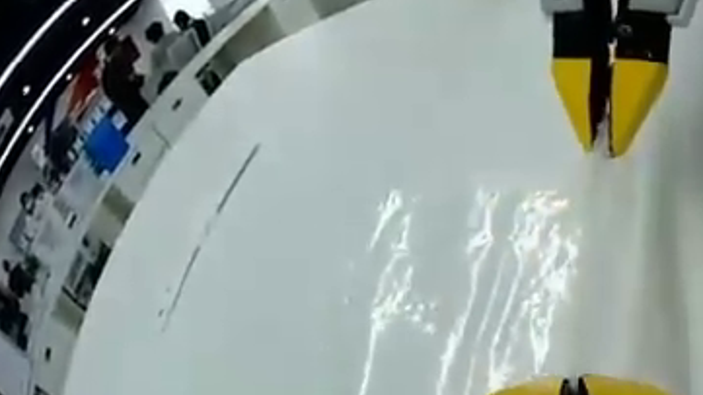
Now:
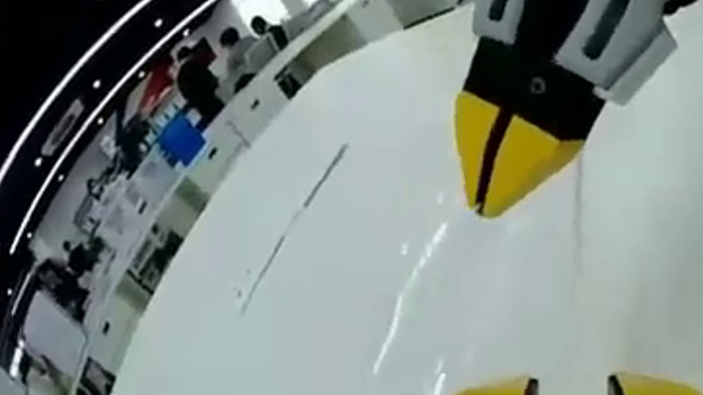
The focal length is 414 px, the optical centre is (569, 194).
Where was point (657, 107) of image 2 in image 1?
hidden
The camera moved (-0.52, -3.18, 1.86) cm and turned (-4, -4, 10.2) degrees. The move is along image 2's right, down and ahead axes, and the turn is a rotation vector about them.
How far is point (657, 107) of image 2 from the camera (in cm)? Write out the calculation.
In image 1: hidden, so can't triangulate
Depth by eye ≈ 26.3 cm
